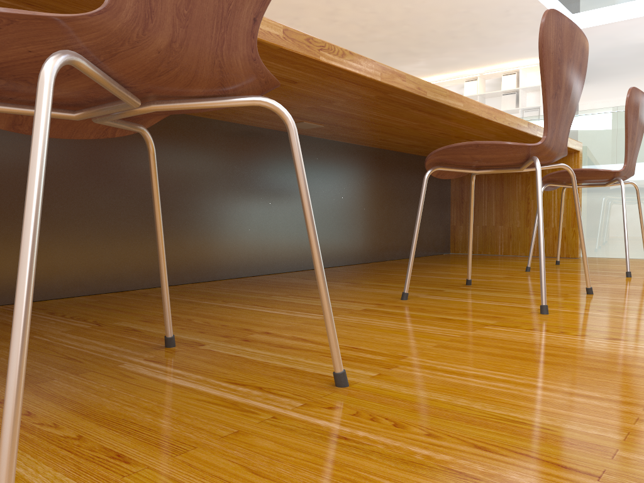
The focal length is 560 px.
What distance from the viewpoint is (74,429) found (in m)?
0.57

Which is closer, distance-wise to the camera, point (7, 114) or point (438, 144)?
point (7, 114)

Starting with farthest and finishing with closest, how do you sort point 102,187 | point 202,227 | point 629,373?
point 202,227, point 102,187, point 629,373

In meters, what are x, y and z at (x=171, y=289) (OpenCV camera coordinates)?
(-0.46, 0.15, 1.71)

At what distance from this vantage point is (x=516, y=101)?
369 inches

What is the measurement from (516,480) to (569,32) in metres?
1.20

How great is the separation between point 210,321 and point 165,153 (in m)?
0.78

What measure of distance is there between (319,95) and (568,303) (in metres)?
0.86

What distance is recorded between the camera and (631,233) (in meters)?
2.89

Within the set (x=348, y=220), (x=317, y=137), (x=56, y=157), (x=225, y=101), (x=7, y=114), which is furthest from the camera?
(x=348, y=220)

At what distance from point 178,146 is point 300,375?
48.4 inches

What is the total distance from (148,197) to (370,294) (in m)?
0.74

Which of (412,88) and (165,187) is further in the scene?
(165,187)

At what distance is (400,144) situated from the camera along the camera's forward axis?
2614 millimetres

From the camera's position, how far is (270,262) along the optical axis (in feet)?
7.06

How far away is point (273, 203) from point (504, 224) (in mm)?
1584

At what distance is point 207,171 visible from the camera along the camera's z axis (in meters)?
1.90

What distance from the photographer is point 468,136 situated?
92.9 inches

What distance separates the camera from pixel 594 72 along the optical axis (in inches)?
383

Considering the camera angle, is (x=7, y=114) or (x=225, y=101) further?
(x=7, y=114)

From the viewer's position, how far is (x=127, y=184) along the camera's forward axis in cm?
167

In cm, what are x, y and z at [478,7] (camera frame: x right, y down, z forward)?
(197, -294, 702)

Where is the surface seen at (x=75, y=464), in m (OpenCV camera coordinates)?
(-0.22, 0.20, 0.49)
